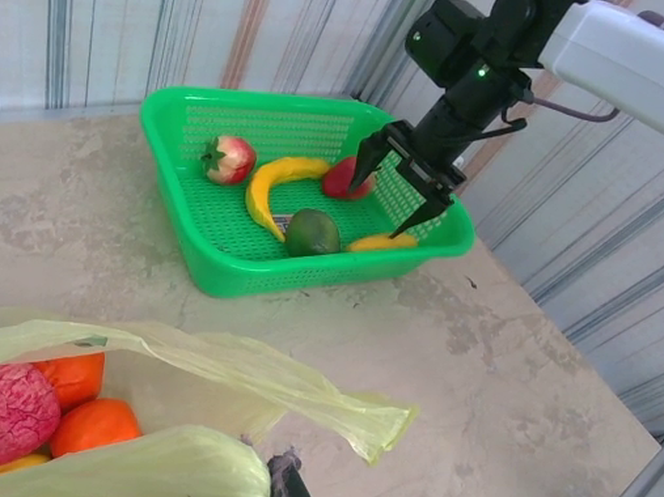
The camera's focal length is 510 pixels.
Question: If the camera panned right, would the green basket at (x=185, y=124)'s distance from the centre of the view grow?
Answer: yes

Question: Is the left half of the image free of the part of the plastic bag at (x=181, y=396)?
Answer: no

